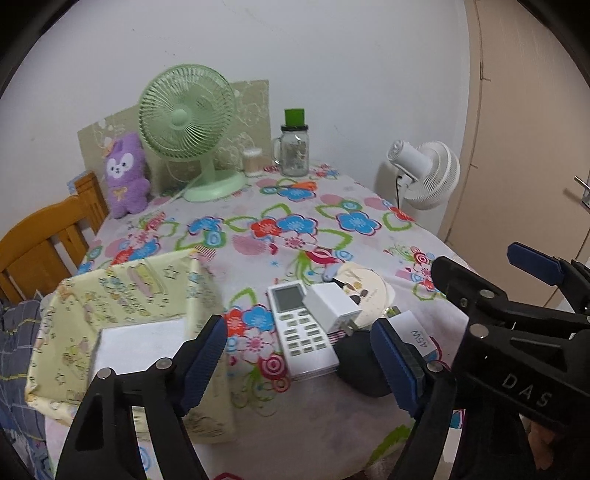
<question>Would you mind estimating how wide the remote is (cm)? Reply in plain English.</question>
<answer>I'd estimate 3.9 cm.</answer>
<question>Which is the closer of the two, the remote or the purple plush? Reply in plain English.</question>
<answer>The remote, I think.</answer>
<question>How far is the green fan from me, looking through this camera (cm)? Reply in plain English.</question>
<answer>About 31.9 cm.</answer>
